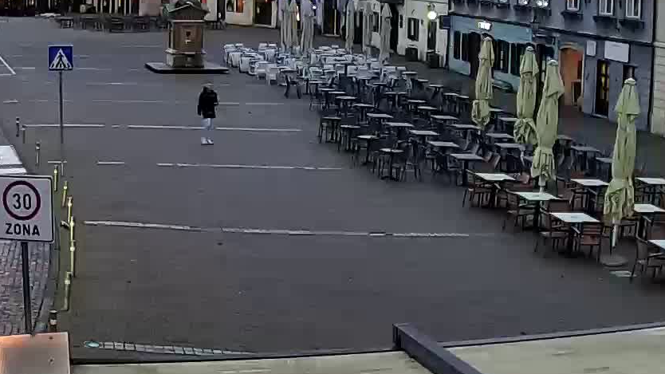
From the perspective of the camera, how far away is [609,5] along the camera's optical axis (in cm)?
3759

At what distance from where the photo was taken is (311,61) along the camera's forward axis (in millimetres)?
45223

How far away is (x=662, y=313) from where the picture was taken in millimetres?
16821

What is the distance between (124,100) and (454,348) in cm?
3167

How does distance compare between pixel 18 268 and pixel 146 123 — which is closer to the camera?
pixel 18 268

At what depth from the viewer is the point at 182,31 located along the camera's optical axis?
164 ft

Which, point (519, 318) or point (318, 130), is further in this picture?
point (318, 130)

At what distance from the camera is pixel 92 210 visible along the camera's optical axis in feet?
72.6

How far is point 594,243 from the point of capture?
2095 centimetres

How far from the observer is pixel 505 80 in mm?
44725

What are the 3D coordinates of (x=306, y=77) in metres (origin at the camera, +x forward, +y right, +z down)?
(43.50, -0.94, -3.95)

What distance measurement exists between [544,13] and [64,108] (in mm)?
16784

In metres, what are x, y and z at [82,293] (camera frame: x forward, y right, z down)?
(16.57, -3.45, 1.46)

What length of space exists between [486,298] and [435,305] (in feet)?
2.99

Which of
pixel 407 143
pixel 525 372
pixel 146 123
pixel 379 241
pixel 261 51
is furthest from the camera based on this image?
pixel 261 51

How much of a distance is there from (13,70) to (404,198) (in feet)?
98.9

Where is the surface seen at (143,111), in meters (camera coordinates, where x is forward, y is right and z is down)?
(37.10, -5.87, -2.35)

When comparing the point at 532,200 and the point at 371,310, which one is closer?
the point at 371,310

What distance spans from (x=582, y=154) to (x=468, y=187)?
287 cm

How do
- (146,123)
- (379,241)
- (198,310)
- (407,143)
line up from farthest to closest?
(146,123), (407,143), (379,241), (198,310)

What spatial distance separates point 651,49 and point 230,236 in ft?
61.2

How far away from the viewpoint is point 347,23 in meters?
52.5

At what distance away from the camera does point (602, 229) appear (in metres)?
21.1
